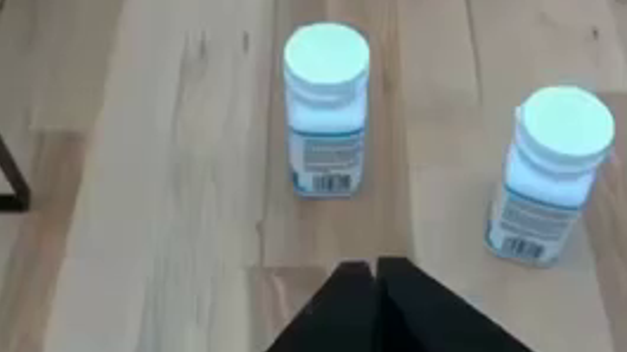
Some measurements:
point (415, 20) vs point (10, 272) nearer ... point (10, 272)
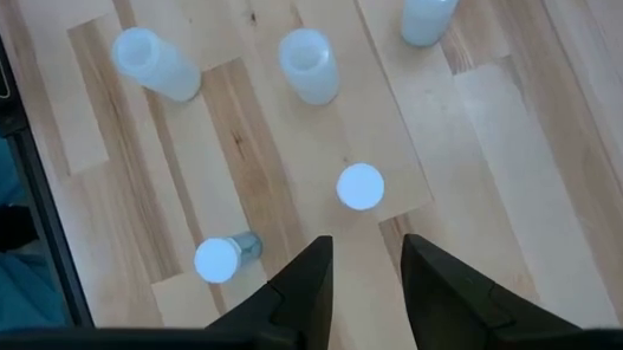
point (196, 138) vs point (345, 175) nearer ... point (345, 175)
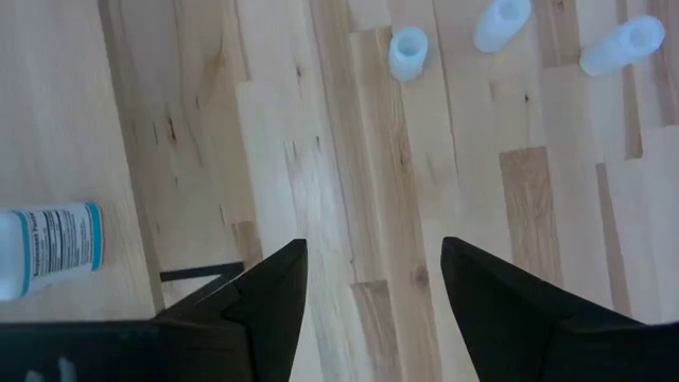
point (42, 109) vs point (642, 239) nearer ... point (42, 109)
